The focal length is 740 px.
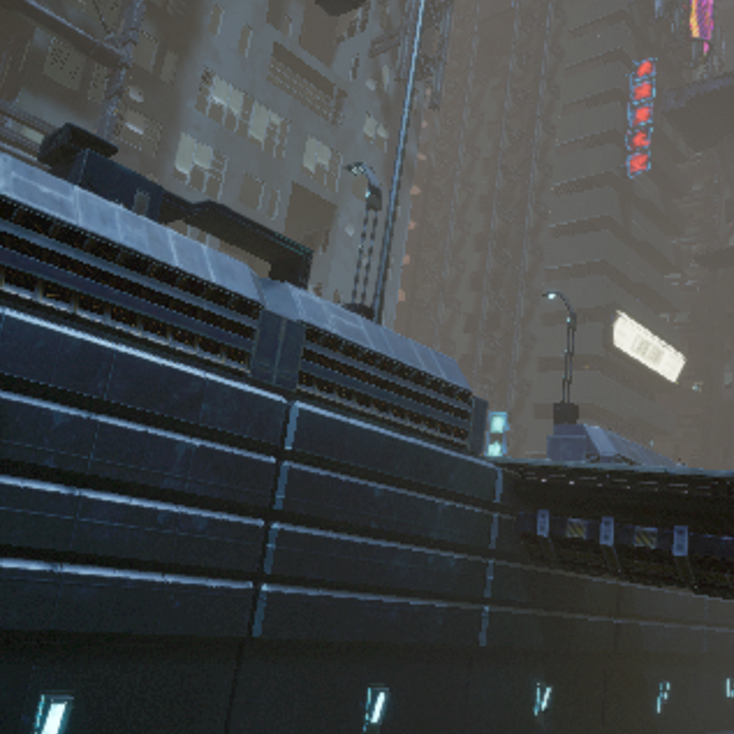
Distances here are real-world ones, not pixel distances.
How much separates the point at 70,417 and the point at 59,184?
3.32 metres

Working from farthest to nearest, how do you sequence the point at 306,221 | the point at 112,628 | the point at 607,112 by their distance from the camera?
the point at 607,112, the point at 306,221, the point at 112,628

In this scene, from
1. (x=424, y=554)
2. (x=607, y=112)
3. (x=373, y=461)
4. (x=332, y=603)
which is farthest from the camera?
(x=607, y=112)

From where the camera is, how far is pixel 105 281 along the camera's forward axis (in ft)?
32.5

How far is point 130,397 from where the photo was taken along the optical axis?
9509 mm

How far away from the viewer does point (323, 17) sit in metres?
38.5

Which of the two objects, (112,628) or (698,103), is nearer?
(112,628)

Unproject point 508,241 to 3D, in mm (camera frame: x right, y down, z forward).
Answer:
(9444, -8662, 51892)

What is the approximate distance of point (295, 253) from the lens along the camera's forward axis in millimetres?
16052

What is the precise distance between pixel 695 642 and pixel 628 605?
4.80m

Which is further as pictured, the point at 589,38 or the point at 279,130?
the point at 589,38

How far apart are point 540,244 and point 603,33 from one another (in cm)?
1516

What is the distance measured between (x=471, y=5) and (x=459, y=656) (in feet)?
190

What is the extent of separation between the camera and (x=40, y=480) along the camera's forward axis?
28.8 feet

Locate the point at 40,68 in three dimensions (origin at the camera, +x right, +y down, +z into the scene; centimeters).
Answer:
(-1002, -914, 2150)

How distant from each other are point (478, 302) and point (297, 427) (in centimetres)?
4182

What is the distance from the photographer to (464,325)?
52.9 m

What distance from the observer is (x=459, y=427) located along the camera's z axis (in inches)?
611

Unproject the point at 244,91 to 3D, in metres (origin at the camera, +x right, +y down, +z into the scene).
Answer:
(-5.08, -11.21, 29.41)

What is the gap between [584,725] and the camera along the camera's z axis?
18.6 meters

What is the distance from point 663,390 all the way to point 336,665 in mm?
46397

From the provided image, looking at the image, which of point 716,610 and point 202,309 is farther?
point 716,610

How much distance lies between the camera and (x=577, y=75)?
5173cm
